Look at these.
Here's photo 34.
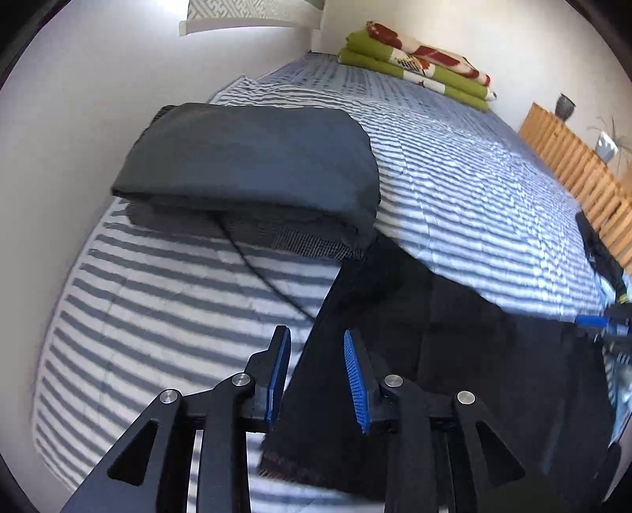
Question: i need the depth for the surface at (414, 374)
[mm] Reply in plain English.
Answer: Depth: 168 millimeters.

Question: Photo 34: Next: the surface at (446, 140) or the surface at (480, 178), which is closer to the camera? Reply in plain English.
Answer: Going with the surface at (480, 178).

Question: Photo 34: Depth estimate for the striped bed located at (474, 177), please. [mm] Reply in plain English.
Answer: Maybe 380 millimeters.

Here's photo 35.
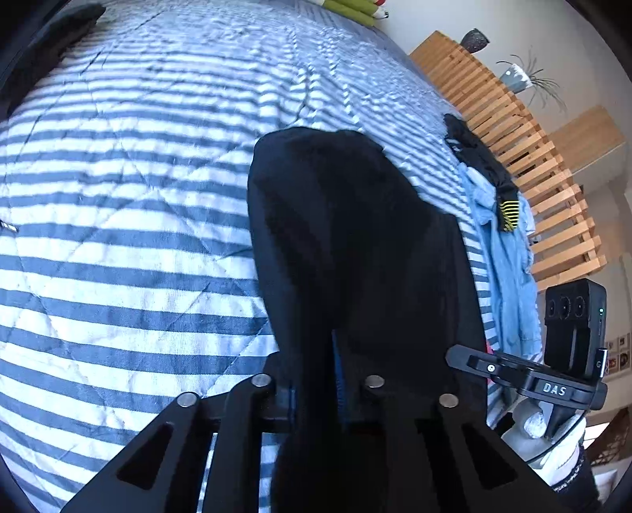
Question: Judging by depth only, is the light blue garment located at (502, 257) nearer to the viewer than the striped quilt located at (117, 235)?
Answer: nope

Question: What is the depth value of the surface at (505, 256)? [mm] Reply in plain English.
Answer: That's 356 millimeters.

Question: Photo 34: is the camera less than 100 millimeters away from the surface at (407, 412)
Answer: yep

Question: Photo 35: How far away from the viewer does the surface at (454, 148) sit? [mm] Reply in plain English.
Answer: That's 429 millimeters.

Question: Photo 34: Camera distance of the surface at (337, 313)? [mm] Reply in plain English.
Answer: It's 189 millimeters away.

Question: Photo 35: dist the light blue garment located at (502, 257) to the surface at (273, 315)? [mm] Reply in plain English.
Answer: I'd say 412 millimeters.

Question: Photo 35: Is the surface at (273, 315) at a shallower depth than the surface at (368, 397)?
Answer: nope

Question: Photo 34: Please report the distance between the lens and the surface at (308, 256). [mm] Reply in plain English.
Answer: Looks like 222 millimeters.

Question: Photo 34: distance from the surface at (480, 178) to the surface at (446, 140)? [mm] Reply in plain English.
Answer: Around 154 millimeters, point to point.

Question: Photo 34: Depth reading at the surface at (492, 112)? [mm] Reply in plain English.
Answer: The camera is 1143 millimeters from the surface at (492, 112).

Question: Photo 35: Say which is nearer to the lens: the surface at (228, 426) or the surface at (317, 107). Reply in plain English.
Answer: The surface at (228, 426) is closest.

